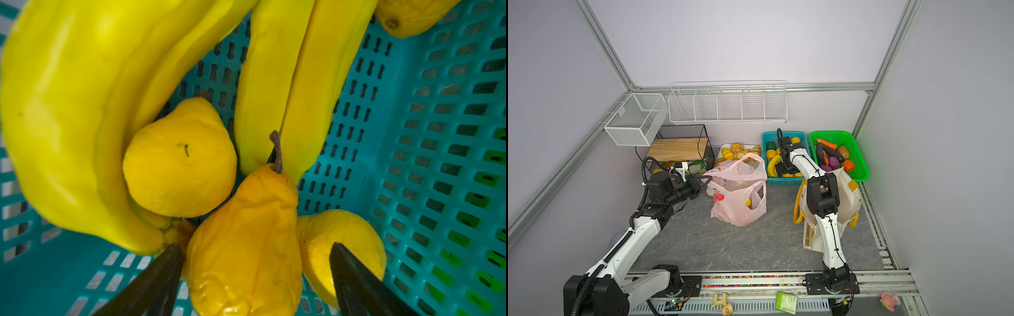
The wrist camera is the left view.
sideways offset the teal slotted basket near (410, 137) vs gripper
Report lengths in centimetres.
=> Estimate: 11.0 cm to the right.
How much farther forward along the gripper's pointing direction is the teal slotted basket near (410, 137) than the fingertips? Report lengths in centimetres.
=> It's 5.3 cm.
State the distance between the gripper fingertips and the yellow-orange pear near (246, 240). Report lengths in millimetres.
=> Approximately 16 mm.
